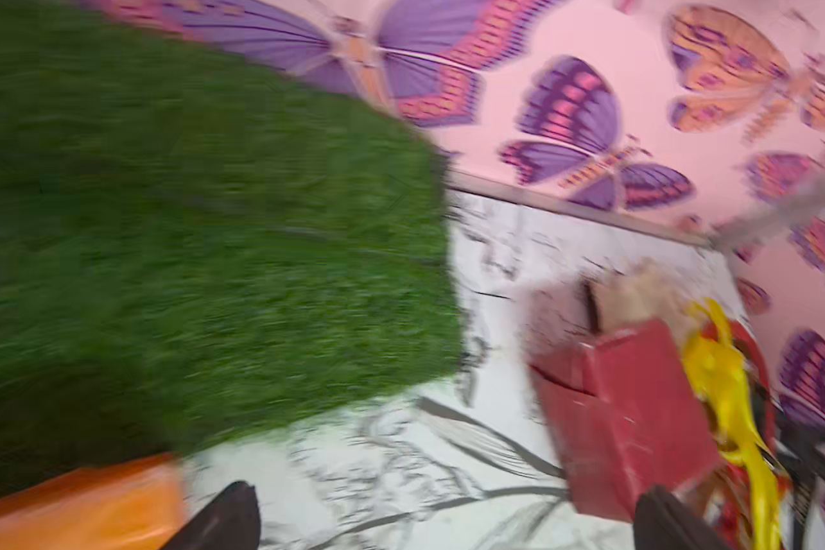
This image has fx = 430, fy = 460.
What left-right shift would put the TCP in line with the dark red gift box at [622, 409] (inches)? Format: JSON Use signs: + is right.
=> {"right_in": 5.7}
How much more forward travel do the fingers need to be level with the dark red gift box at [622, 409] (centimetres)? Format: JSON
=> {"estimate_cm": 20.7}
